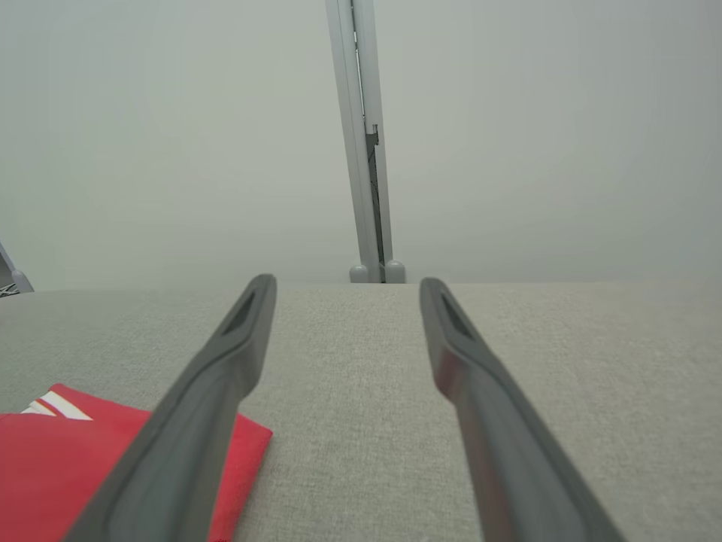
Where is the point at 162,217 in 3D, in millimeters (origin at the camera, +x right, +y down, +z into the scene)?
(-428, -117, 777)

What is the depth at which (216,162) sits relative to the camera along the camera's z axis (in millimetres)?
689

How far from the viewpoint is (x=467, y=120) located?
584 millimetres

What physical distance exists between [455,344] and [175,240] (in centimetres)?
84.3

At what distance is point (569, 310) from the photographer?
0.346 metres

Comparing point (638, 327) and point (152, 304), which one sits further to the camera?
point (152, 304)

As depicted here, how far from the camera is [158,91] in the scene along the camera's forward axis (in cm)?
64.4

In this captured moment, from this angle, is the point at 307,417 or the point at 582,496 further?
the point at 307,417

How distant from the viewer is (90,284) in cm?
92.5

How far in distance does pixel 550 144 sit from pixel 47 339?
2.395ft

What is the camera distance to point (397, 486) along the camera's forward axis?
209 millimetres

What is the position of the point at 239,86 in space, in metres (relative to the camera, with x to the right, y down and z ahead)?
(-0.207, -0.315, 0.614)

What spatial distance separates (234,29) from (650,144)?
2.199ft

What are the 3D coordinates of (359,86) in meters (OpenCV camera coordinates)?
(-0.002, -0.300, 0.591)

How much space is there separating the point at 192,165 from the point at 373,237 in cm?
37.9

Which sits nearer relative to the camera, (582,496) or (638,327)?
(582,496)

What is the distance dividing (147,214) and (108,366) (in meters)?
0.545

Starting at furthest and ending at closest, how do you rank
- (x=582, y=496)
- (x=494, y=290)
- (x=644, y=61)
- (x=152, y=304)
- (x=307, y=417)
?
(x=644, y=61) > (x=152, y=304) > (x=494, y=290) > (x=307, y=417) > (x=582, y=496)

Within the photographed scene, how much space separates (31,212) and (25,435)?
2.920ft

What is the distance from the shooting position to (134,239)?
823mm

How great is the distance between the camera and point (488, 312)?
355 mm

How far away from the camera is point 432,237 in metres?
0.693

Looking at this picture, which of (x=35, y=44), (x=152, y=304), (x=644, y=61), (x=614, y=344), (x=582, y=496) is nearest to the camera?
(x=582, y=496)
